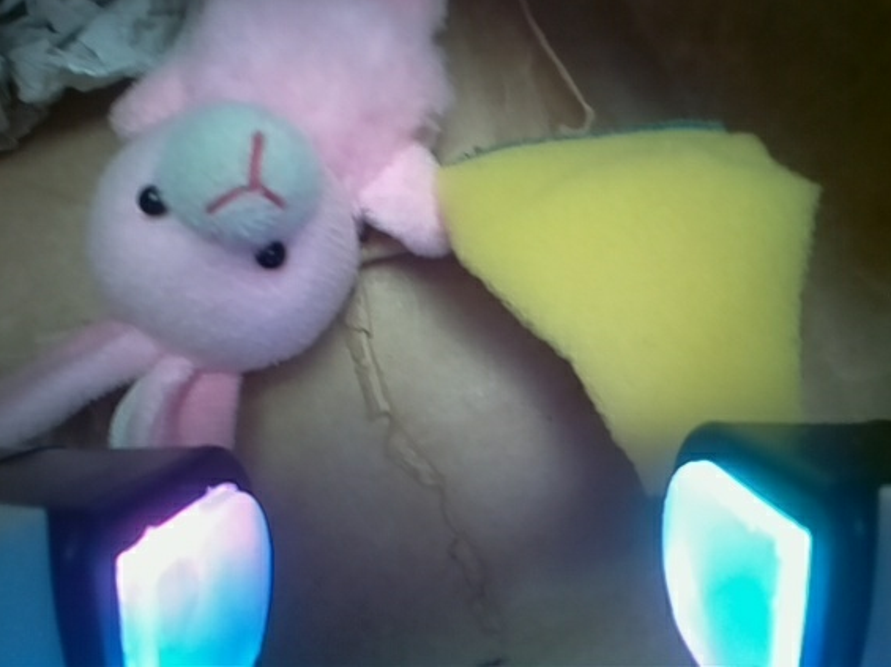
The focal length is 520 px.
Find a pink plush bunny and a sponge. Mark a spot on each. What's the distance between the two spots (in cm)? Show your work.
Pink plush bunny: at (276, 131), depth: about 6.0 cm
Sponge: at (647, 249), depth: about 7.0 cm
Difference in the image plane: about 4.9 cm
Depth difference = 7.0 - 6.0 = 1.0 cm
Distance = sqrt(difference in the image plane^2 + depth difference^2) = sqrt(4.9^2 + 1.0^2) = 5.0 cm
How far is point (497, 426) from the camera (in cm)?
10.0
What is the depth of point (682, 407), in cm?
7.3
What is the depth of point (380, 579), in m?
0.095
